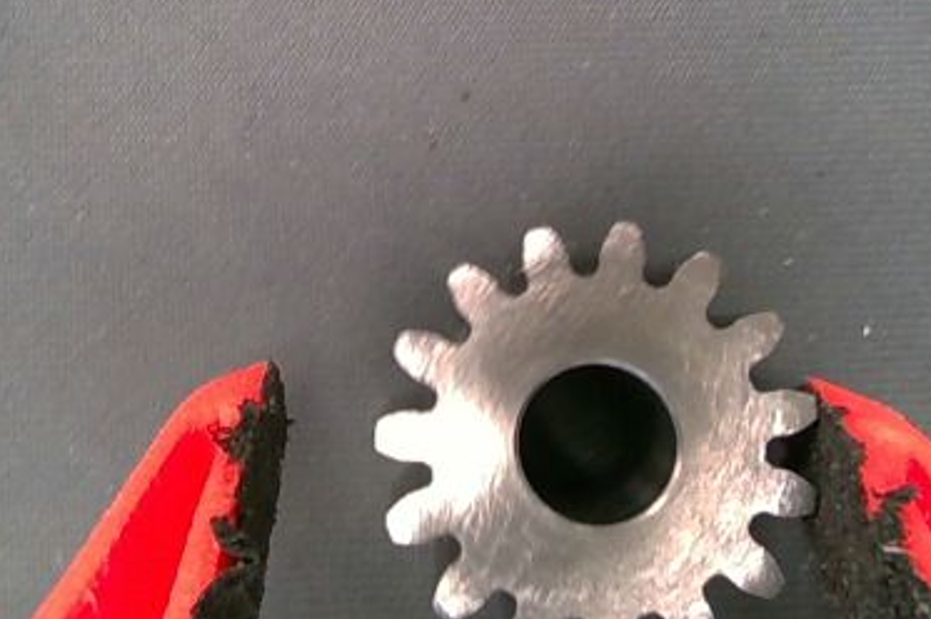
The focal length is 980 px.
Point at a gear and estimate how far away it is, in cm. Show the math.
Position in the image: (597, 530)
Edge pixels: (375, 444), (764, 455)
Size in pixels = √((764 - 375)² + (455 - 444)²) = 389 px
Actual size ≈ 3.5 cm
Distance = focal length × actual size / size in pixels = 980 × 3.5 / 389 = 8.8 cm
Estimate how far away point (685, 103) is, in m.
0.121
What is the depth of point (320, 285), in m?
0.118
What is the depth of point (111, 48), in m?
0.122
